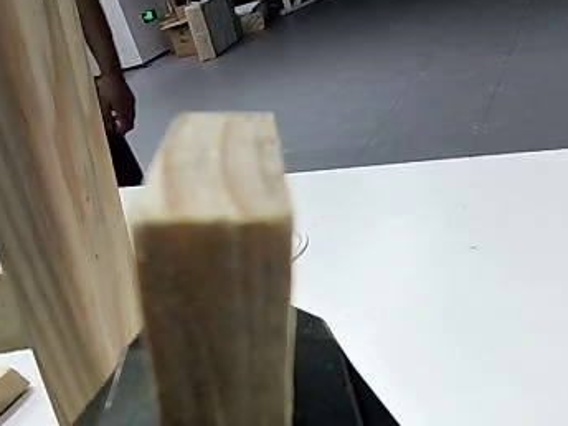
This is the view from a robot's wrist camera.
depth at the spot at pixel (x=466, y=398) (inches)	8.8
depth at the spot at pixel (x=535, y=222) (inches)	12.7
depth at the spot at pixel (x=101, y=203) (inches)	5.0
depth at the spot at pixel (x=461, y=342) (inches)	10.0
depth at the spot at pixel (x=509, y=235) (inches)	12.6
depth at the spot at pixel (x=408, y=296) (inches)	11.6
